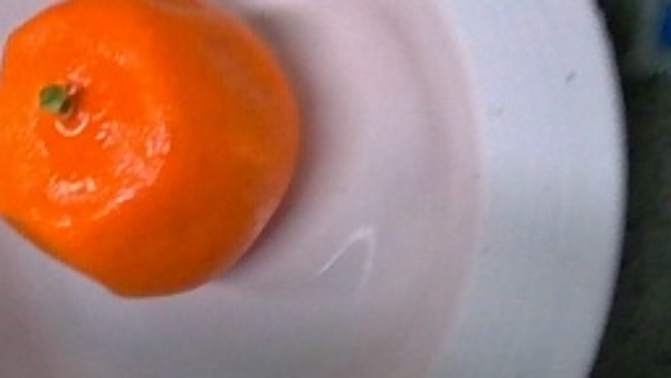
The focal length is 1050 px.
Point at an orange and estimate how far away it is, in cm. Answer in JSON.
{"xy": [142, 108], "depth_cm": 22.1}
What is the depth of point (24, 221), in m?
0.232
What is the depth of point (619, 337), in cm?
22.5
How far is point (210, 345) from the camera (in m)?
0.260
